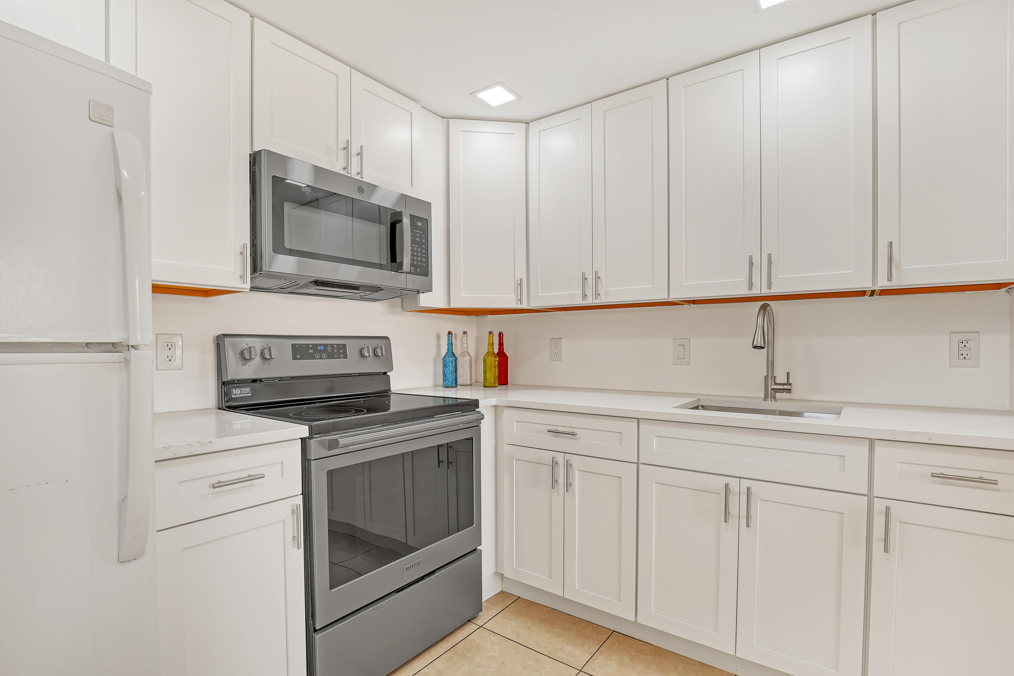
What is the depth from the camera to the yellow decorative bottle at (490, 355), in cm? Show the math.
Edge pixels: (489, 331), (490, 387)
Actual size across the line of sight ≈ 30.3 cm
Apparent size = sqrt((490 - 489)^2 + (387 - 331)^2) = 56 px
Focal length ≈ 520 px
Distance = focal length * actual size / apparent size = 520 * 30.3 / 56 = 281.4 cm
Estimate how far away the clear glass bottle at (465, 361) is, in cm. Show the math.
Edge pixels: (465, 330), (465, 385)
Actual size across the line of sight ≈ 29.7 cm
Apparent size = 385 - 330 = 55 px
Distance = focal length * actual size / apparent size = 520 * 29.7 / 55 = 280.8 cm
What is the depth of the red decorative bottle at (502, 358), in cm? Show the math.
Edge pixels: (501, 331), (503, 385)
Actual size across the line of sight ≈ 29.4 cm
Apparent size = sqrt((503 - 501)^2 + (385 - 331)^2) = 54 px
Distance = focal length * actual size / apparent size = 520 * 29.4 / 54 = 283.1 cm
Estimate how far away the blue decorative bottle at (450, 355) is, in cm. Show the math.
Edge pixels: (449, 331), (449, 387)
Actual size across the line of sight ≈ 29.6 cm
Apparent size = 387 - 331 = 56 px
Distance = focal length * actual size / apparent size = 520 * 29.6 / 56 = 274.9 cm
